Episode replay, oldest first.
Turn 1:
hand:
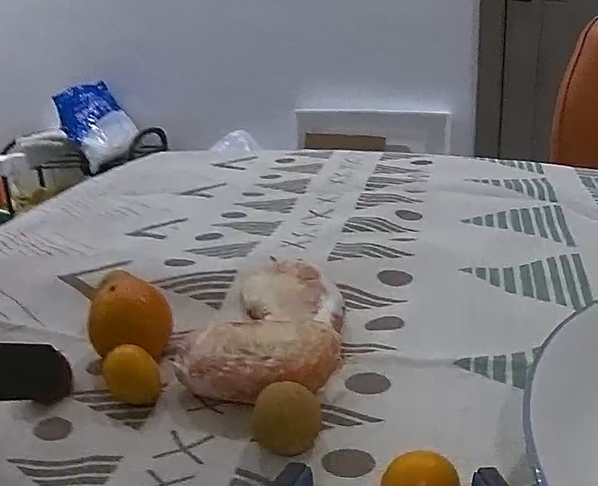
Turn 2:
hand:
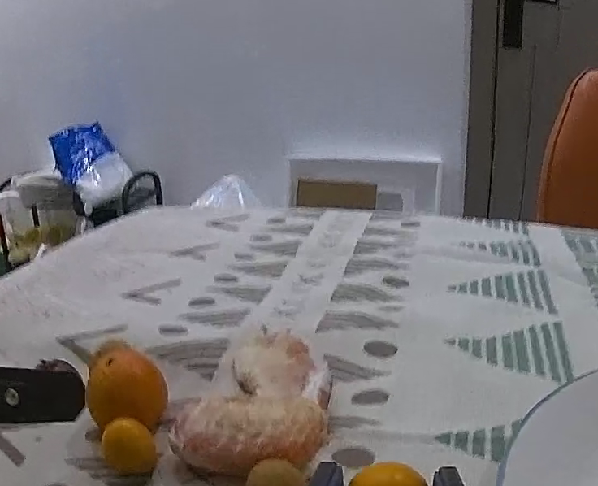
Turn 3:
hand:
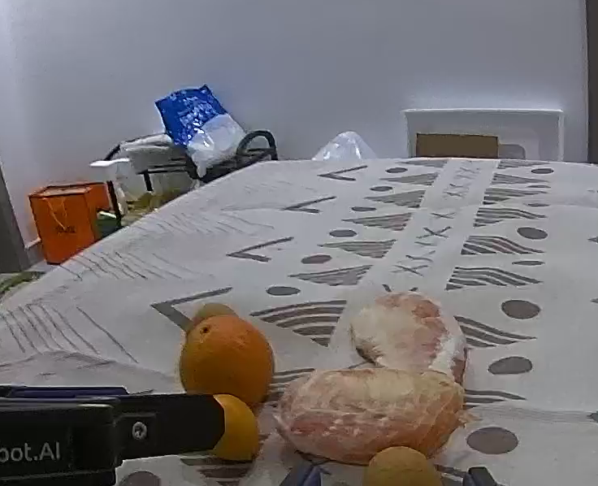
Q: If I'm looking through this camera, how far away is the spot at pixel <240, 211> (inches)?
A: 19.2 in
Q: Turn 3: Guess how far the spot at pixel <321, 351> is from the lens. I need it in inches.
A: 10.8 in
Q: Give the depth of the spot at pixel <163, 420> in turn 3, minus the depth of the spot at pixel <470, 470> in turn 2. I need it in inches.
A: -3.2 in
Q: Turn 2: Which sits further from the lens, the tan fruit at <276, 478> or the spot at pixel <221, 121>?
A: the spot at pixel <221, 121>
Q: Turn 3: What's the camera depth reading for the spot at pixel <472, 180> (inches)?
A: 18.3 in
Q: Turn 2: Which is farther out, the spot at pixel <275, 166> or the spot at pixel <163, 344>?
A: the spot at pixel <275, 166>
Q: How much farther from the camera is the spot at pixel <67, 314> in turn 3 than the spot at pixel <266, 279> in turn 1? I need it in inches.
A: 2.1 in
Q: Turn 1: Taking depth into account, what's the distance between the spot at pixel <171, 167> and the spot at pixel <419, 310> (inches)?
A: 14.4 in
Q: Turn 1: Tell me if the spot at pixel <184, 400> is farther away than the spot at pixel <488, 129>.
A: nope
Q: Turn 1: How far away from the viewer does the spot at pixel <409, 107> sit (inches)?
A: 67.1 in
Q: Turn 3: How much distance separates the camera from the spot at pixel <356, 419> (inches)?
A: 7.8 in
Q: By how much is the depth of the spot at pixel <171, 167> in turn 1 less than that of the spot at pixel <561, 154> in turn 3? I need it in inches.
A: 38.3 in
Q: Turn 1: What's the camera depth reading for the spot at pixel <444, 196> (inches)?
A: 17.1 in
